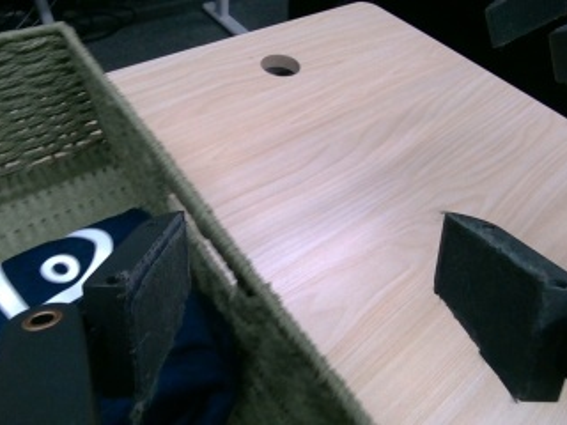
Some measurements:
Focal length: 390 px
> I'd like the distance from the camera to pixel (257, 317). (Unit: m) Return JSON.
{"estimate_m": 0.18}
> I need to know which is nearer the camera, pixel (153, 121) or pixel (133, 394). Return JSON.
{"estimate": "pixel (133, 394)"}
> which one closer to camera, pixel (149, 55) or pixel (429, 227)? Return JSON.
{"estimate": "pixel (429, 227)"}
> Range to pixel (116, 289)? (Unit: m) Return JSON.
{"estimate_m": 0.06}
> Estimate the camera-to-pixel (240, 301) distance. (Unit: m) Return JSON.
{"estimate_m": 0.19}
